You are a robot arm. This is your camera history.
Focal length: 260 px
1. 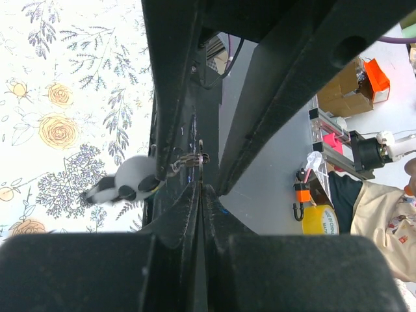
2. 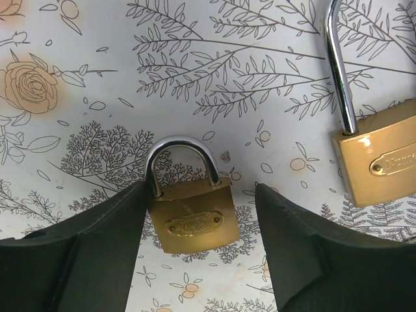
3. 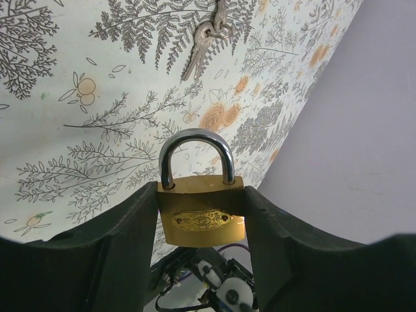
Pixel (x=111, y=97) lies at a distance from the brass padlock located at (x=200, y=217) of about 9.1 centimeters.
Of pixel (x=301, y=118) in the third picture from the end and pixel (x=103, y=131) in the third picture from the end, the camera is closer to pixel (x=103, y=131) in the third picture from the end.
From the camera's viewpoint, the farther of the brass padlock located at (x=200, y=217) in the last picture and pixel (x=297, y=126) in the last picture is pixel (x=297, y=126) in the last picture.
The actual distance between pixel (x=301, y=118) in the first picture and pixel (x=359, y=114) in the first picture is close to 164.8 centimeters.
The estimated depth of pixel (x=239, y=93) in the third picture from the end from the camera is 52.0 centimeters.
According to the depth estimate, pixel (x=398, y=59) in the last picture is 48.5 centimeters from the camera.
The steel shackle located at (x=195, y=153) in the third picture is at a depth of 28.6 centimeters.
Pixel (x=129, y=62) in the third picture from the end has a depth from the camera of 35.0 centimeters.
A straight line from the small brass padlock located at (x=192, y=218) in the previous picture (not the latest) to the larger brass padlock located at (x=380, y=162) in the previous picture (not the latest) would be 10.0 centimeters long.
